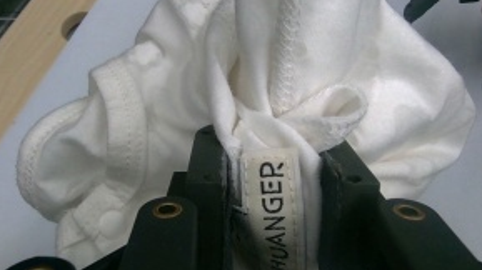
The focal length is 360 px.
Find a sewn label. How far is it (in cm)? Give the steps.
Position in the image: (269, 165)
Endpoints: (247, 223), (300, 219)
Size in pixels = sqrt((300 - 247)**2 + (223 - 219)**2) = 53 px
Real size ~ 1.3 cm
Depth = focal length * real size / size in pixels = 360 * 1.3 / 53 = 8.8 cm
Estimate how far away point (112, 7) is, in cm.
44.5
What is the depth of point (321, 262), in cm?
8.7
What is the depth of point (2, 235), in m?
0.338
